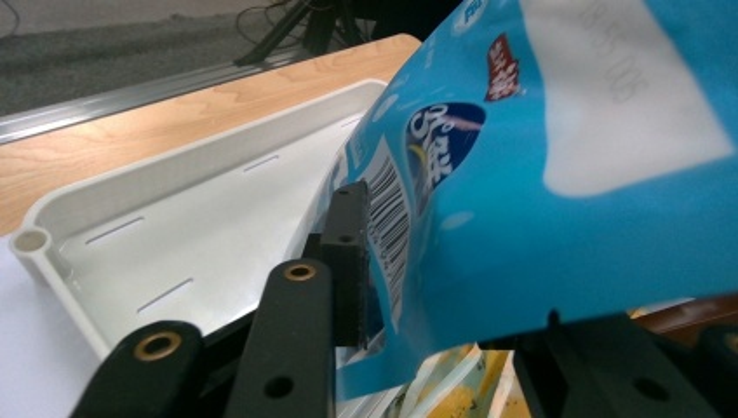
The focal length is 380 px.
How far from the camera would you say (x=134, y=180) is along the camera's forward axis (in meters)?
0.23

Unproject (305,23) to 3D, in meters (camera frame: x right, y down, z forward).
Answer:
(-0.257, -0.750, 1.521)

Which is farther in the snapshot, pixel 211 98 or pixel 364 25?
pixel 364 25

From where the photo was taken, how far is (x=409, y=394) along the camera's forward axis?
23.1 cm

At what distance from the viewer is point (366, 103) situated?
0.39 meters

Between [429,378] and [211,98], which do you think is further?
[211,98]

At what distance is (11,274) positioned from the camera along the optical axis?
20.8 cm

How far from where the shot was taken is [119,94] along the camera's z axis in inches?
44.34

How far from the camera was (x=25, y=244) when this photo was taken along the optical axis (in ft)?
0.62

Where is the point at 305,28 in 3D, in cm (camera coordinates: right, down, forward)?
(-26.0, -73.8, 153.9)

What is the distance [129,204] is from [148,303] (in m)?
0.07

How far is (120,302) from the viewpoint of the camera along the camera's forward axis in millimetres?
218

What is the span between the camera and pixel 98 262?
8.86 inches

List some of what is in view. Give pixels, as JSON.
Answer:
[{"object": "pouch", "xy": [556, 175]}]

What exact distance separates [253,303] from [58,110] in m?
1.12

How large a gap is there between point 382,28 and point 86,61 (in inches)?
39.48

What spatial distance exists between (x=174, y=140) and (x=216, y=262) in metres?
0.13

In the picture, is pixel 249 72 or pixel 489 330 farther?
pixel 249 72
